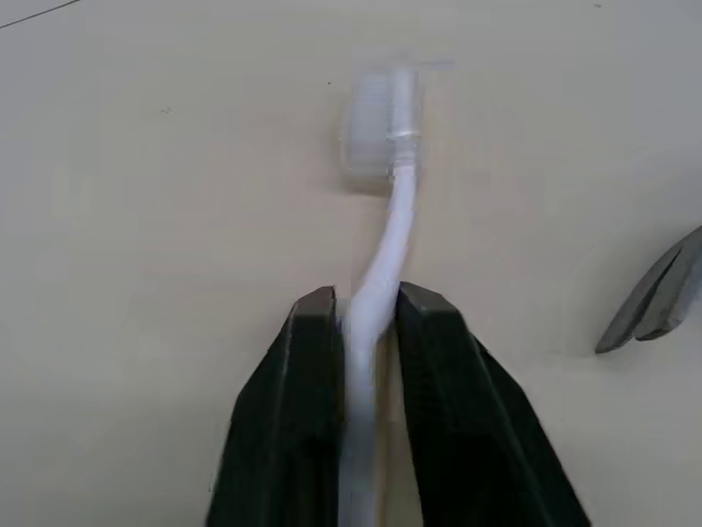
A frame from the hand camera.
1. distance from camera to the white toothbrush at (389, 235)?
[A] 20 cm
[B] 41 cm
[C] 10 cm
C
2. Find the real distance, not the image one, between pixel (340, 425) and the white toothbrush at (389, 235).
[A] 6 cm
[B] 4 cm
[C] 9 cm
B
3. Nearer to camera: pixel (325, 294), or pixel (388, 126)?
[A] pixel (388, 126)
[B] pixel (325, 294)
B
